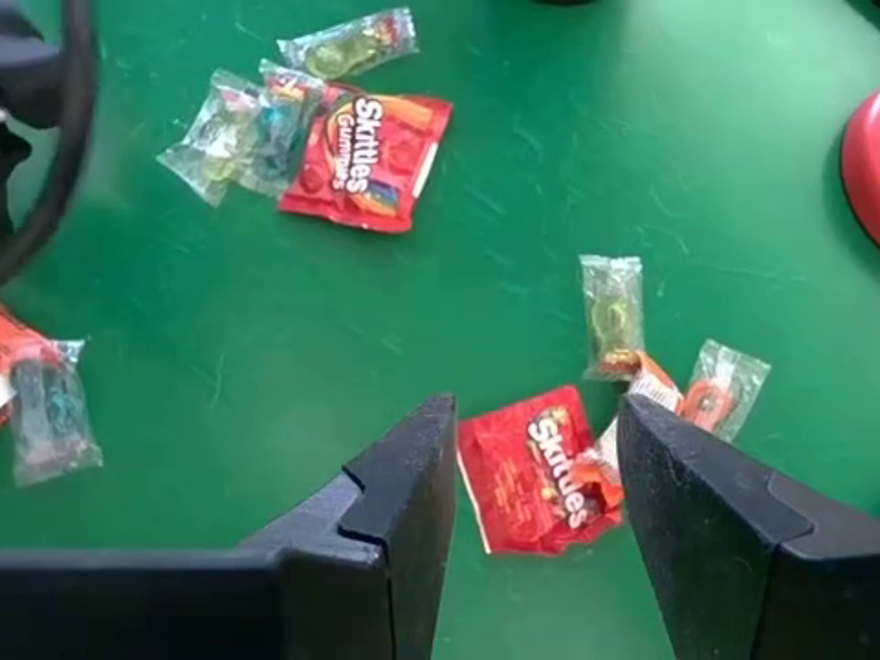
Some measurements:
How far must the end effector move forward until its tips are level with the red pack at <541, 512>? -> approx. 15.9 cm
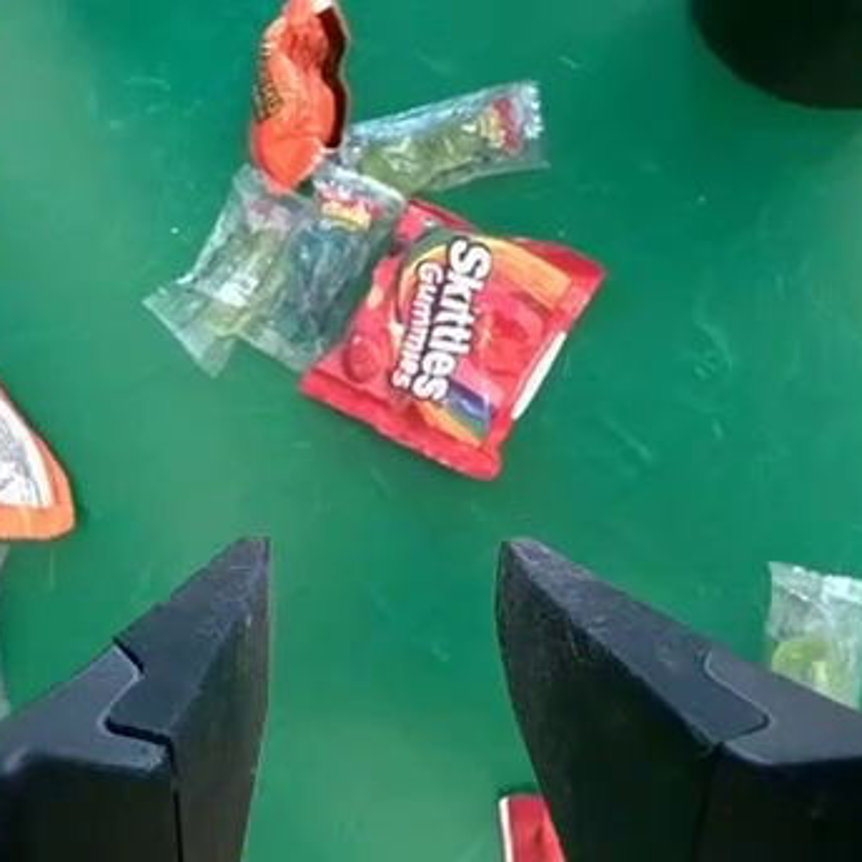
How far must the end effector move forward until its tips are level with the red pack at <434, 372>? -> approx. 18.0 cm
